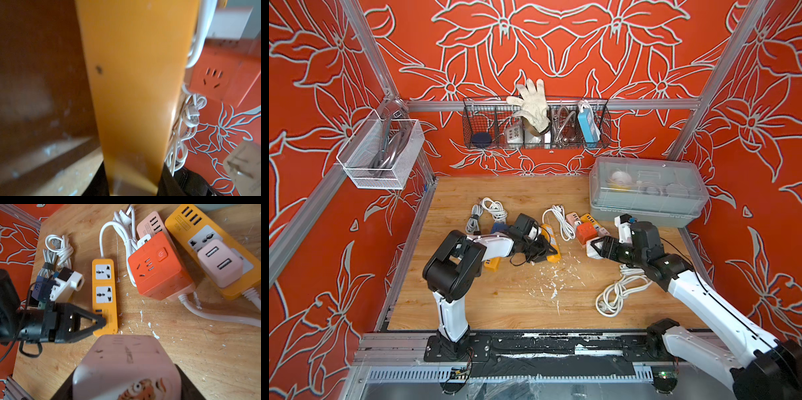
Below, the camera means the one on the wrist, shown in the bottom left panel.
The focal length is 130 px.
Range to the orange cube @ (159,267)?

Close to 16.2 cm.

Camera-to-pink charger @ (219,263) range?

14.0 cm, roughly.

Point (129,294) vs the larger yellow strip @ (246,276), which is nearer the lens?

Going with the larger yellow strip @ (246,276).

